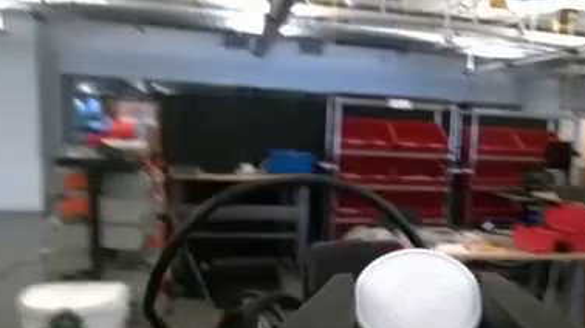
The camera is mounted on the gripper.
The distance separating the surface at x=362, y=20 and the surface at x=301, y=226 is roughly 2.10 m.
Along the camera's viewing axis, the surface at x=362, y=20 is 4.98 m out.
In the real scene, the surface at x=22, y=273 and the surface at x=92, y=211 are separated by 1.99 m, point to point.
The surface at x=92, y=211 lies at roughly 2.62 m from the camera.
